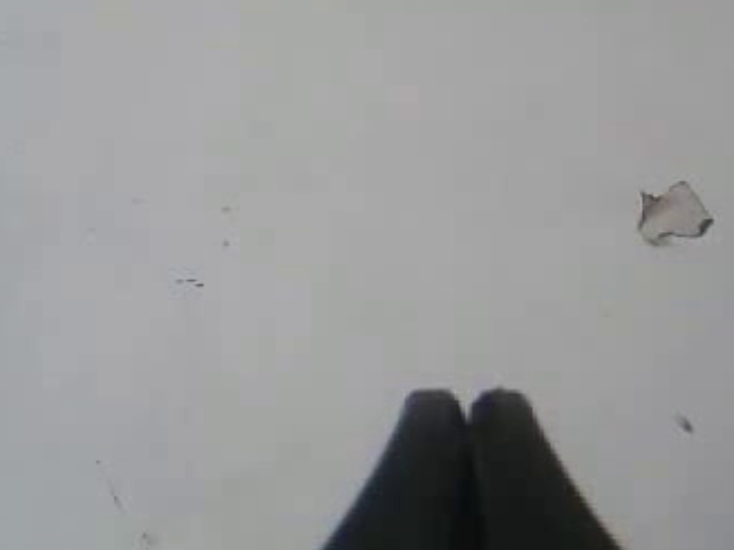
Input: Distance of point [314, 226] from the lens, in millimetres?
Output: around 334 millimetres
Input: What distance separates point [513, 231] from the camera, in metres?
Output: around 0.314 metres
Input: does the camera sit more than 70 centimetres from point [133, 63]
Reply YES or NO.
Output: NO
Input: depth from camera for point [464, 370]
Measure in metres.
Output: around 0.290 metres
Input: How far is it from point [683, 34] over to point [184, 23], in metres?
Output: around 0.184 metres
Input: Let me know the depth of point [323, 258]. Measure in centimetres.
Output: around 32.6 centimetres
